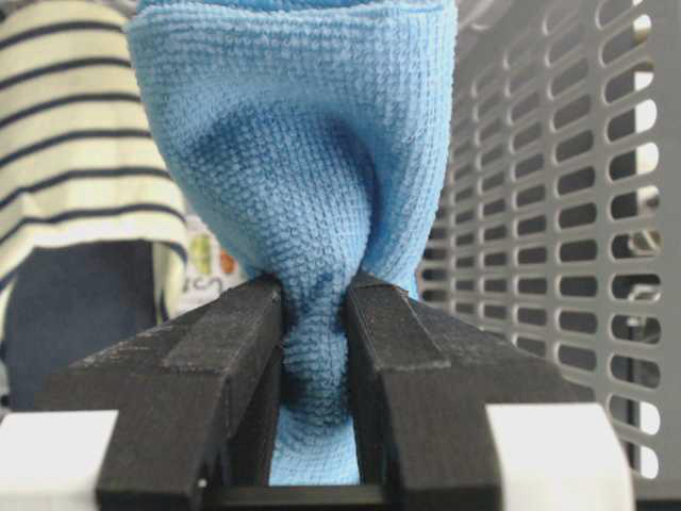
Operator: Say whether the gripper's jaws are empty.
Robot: No, the jaws are pinching a light blue cloth.
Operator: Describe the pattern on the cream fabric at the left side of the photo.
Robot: It has dark horizontal stripes on a cream background.
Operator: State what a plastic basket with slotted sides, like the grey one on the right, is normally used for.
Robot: It is normally used for holding or carrying items such as laundry.
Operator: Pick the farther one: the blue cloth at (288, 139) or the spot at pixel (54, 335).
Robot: the spot at pixel (54, 335)
